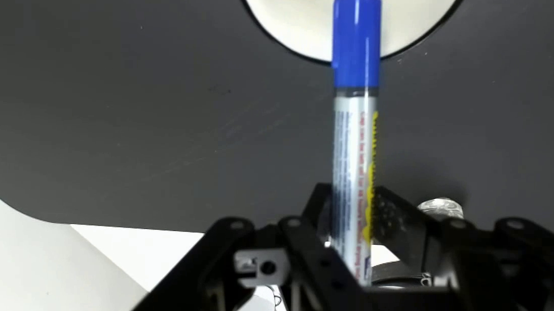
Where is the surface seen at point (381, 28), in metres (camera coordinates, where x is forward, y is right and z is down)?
(0.157, 0.044, -0.054)

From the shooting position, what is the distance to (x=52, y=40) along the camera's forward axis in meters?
0.317

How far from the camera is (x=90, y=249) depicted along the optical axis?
713 millimetres

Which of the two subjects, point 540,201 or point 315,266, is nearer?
point 315,266

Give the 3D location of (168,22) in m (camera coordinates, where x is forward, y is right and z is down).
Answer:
(0.283, -0.081, -0.100)

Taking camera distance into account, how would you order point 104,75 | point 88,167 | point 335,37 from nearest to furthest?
1. point 335,37
2. point 104,75
3. point 88,167

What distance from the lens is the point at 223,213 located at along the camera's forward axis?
502 mm

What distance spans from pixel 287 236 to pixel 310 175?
29.1 centimetres

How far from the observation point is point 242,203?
0.472m

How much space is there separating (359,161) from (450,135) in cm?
21.3

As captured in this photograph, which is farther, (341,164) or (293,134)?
(293,134)

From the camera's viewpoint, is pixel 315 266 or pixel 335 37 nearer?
pixel 315 266

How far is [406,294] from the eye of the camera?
9.4 centimetres

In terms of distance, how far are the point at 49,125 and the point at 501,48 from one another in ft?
1.422

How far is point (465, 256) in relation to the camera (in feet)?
0.319

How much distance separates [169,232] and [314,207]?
1.584 ft

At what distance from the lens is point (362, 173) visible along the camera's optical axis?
150 mm

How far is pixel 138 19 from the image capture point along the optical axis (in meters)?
0.286

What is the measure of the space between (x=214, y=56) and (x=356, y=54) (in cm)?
18.3

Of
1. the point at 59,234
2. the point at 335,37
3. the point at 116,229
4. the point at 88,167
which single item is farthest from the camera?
the point at 59,234

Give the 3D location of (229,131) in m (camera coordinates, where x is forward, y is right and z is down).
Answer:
(0.369, -0.046, -0.023)

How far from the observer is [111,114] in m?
0.380

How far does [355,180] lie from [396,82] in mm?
167
